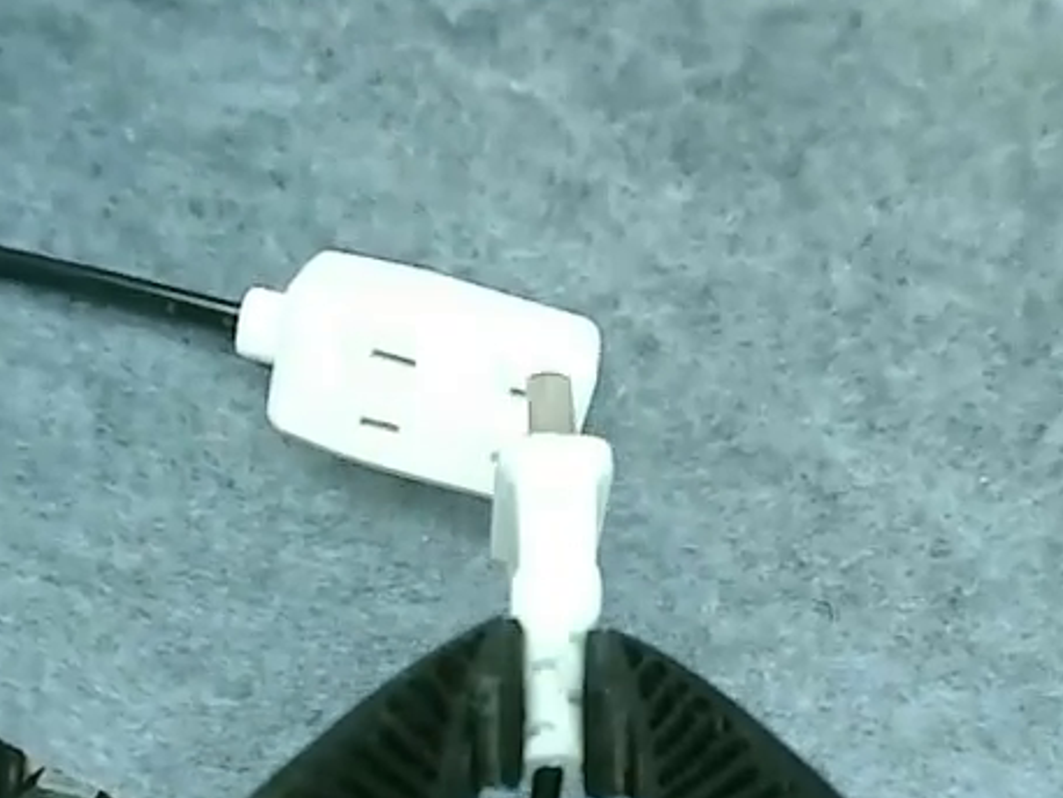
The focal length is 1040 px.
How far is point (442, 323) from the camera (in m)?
0.156
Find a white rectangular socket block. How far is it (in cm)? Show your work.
Position in the image: (402, 363)
Opposite edges: (382, 470), (440, 274)
Apparent size = sqrt((440 - 382)**2 + (470 - 274)**2) = 204 px
Real size ~ 3.3 cm
Depth = focal length * real size / apparent size = 1040 * 3.3 / 204 = 16.8 cm
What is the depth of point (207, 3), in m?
0.149
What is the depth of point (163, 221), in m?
0.166
